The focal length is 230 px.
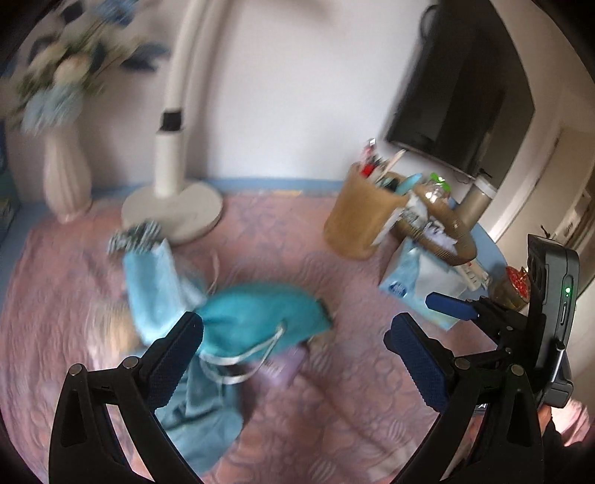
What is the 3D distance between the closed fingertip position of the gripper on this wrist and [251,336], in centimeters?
7.2

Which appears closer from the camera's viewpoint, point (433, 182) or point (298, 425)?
point (298, 425)

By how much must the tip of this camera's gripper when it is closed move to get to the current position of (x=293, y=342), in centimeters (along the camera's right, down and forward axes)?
(-0.1, 4.2, 4.6)

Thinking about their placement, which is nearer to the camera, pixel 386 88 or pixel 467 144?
pixel 386 88

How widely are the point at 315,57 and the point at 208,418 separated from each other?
1.653 feet

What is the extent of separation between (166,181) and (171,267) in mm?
188

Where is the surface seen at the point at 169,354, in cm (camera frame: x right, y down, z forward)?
(-4.8, 4.1, 7.1)

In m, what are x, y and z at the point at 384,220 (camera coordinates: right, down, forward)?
(0.118, -0.036, 0.286)

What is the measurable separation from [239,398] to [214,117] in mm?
393

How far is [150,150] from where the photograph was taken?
31.0 centimetres

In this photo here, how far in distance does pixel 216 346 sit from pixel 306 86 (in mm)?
418

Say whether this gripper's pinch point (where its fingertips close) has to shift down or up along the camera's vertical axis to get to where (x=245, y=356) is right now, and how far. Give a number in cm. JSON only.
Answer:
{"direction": "down", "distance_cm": 5.2}

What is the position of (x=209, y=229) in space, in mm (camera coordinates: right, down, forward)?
(-114, -25, 290)

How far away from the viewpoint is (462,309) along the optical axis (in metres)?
0.18

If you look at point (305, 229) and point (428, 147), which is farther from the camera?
point (428, 147)

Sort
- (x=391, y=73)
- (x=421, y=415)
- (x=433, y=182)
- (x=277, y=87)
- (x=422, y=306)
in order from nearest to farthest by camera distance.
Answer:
1. (x=421, y=415)
2. (x=422, y=306)
3. (x=277, y=87)
4. (x=391, y=73)
5. (x=433, y=182)

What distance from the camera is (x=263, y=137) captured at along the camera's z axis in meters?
0.39

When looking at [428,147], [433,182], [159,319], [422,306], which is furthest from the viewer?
[433,182]

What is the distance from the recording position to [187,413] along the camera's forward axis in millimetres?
130

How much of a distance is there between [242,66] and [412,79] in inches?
11.75

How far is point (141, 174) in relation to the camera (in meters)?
0.33

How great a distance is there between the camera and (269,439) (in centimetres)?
14.3

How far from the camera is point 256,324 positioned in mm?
185

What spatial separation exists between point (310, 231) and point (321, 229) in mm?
22

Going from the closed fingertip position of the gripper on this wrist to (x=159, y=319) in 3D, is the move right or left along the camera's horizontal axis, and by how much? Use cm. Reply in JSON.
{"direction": "left", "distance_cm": 10.0}

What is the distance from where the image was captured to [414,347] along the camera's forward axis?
0.261ft

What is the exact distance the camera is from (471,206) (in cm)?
44.0
